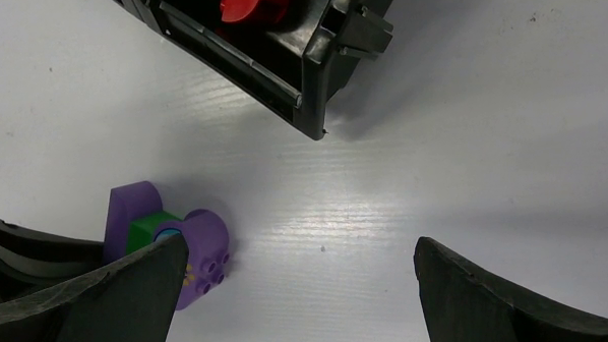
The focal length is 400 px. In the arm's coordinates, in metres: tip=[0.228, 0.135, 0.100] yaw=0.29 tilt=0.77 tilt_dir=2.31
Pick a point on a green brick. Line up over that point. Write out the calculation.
Green brick: at (140, 229)
Going straight down, the gripper lands at: (365, 200)
Error right in the image: about -0.138 m
Error up in the image: about -0.023 m
Image right, in the arm's axes = (cos(yaw), sin(yaw)) = (cos(0.29), sin(0.29)) = (0.958, 0.286)
Image up, in the arm's axes = (-sin(yaw), cos(yaw)) = (-0.286, 0.958)
Move = error right * image right + error up * image up = -0.138 * (0.958, 0.286) + (-0.023) * (-0.286, 0.958) = (-0.126, -0.062) m
New position = tip + move = (0.228, 0.135) + (-0.126, -0.062) = (0.102, 0.073) m
Distance to move = sqrt((-0.126)^2 + (-0.062)^2) = 0.140 m
Lined up to begin with (within 0.02 m)? 0.140 >= 0.02, so no
